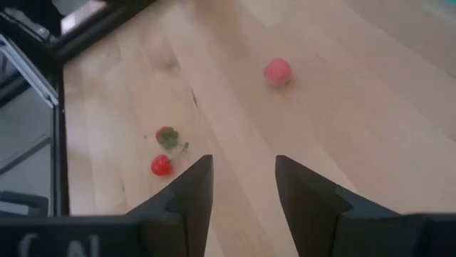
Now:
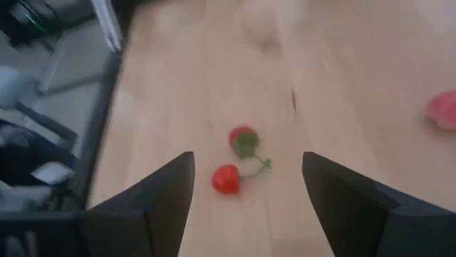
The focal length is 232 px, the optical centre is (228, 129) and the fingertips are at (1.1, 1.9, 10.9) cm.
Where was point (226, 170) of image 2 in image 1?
[159, 159]
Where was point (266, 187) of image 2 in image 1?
[188, 160]
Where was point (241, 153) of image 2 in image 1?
[167, 145]
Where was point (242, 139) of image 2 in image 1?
[163, 135]
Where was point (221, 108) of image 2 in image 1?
[147, 120]
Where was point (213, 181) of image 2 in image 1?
[152, 169]
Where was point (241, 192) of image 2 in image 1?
[173, 170]
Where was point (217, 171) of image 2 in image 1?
[153, 162]
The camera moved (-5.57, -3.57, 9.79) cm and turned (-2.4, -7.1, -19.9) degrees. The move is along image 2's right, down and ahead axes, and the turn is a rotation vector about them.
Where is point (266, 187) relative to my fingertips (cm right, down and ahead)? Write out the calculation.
In image 1: (188, 160)
Lens distortion: small
Corrected for the turn = (188, 160) rotated by (2.4, 7.1, 19.9) degrees = (210, 140)
Shift in x = 210 - 266 = -56 px
Pixels from centre = 210 - 228 = -18 px
Depth = (focal length * move right - pixels from centre * move ahead) / shift = (232 * (-5.57) - (-18) * 9.79) / (-56) = (-1292.24 - (-176.22)) / (-56) = -1116.02 / (-56) = 19.9 cm
Right of the camera = (x - centre x) * depth / focal length = (266 - 228) * 19.9 / 232 = 3.3 cm
Down from the camera = (y - centre y) * depth / focal length = (187 - 129) * 19.9 / 232 = 5.0 cm
Offset = (right, down, depth) - fingertips = (3.3, 5.0, 19.9) - (1.1, 1.9, 10.9) = (2.2, 3.1, 9.0) cm
Would the fingertips close on that exact spot? no
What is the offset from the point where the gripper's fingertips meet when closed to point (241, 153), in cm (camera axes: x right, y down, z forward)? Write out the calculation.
In image 1: (167, 145)
Lens distortion: small
Corrected for the turn = (167, 145) rotated by (2.4, 7.1, 19.9) degrees = (196, 119)
Shift in x = 196 - 241 = -45 px
Pixels from centre = 196 - 228 = -32 px
Depth = (focal length * move right - pixels from centre * move ahead) / shift = (232 * (-5.57) - (-32) * 9.79) / (-45) = (-1292.24 - (-313.28)) / (-45) = -978.96 / (-45) = 21.8 cm
Right of the camera = (x - centre x) * depth / focal length = (241 - 228) * 21.8 / 232 = 1.2 cm
Down from the camera = (y - centre y) * depth / focal length = (153 - 129) * 21.8 / 232 = 2.3 cm
Offset = (right, down, depth) - fingertips = (1.2, 2.3, 21.8) - (1.1, 1.9, 10.9) = (0.1, 0.4, 10.9) cm
Would the fingertips close on that exact spot? no
